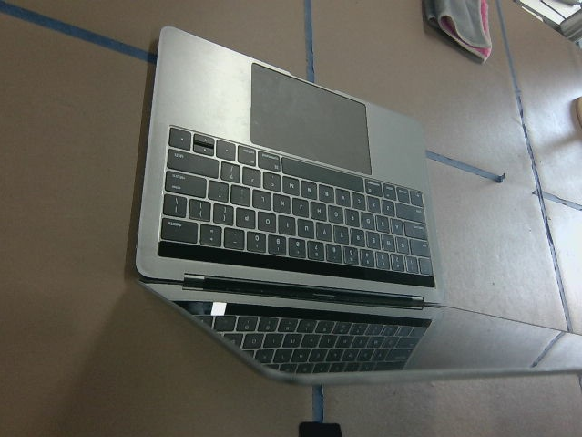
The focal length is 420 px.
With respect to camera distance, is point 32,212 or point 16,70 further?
point 16,70

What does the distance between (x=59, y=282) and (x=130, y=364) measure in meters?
0.069

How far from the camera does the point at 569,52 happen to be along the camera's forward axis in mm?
871

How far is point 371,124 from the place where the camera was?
46.1 centimetres

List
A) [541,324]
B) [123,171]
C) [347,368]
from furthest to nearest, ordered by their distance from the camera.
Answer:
1. [541,324]
2. [123,171]
3. [347,368]

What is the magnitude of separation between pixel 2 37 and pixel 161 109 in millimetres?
115

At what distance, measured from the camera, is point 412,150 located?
0.484m

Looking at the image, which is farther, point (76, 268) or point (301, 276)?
point (301, 276)

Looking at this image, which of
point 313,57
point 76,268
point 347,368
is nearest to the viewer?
point 347,368

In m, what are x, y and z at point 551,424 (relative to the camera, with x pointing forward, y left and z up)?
(0.474, -0.295, -0.233)

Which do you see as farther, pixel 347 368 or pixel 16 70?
pixel 16 70

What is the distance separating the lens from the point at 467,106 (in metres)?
0.592

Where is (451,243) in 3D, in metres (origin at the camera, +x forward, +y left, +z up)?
(0.481, -0.182, -0.028)

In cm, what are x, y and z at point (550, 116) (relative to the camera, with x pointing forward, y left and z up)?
(72.5, -44.5, 17.5)

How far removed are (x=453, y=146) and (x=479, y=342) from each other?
0.391 m

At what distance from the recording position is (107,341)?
27.2cm

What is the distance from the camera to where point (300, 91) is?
1.382ft

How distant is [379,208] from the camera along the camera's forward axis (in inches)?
16.78

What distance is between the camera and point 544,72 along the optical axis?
770 mm

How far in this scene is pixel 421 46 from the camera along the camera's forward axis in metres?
0.575

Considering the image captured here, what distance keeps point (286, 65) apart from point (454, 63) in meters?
0.304

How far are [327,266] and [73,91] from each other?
0.792 feet

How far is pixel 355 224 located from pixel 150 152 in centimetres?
19.4
